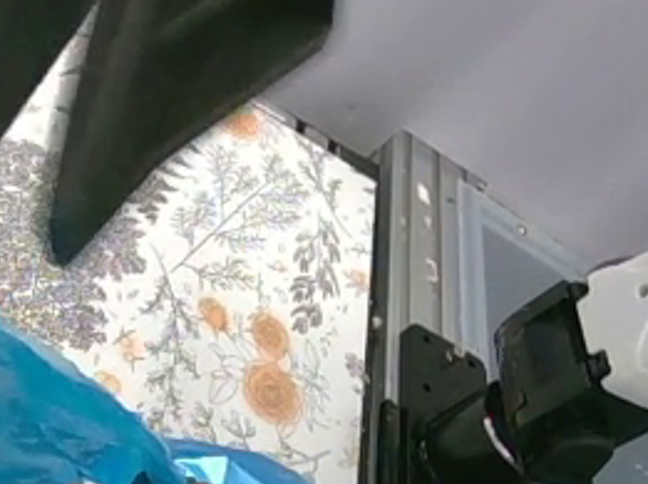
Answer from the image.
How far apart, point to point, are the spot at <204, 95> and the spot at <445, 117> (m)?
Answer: approx 0.626 meters
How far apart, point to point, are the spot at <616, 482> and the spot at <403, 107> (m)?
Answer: approx 0.321 meters
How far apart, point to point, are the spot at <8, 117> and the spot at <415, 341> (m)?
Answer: approx 0.496 meters
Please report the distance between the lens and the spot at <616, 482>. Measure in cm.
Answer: The spot at <616, 482> sits about 72.0 centimeters away.
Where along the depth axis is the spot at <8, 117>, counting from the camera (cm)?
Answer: Estimated at 17.8 centimeters.
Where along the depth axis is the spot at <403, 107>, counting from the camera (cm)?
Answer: 78.5 centimeters from the camera.
